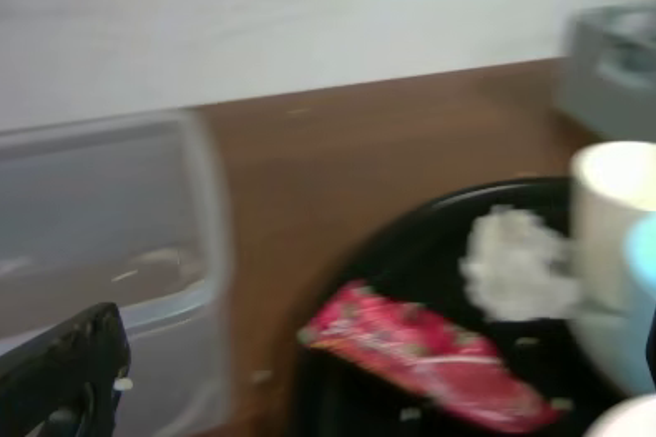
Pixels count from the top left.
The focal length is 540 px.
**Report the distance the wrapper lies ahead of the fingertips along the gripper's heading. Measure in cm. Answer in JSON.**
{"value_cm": 14.1}

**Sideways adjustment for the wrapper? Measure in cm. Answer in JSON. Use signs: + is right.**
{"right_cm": 1.8}

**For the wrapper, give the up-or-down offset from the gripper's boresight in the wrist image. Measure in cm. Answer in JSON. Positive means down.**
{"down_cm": 15.8}

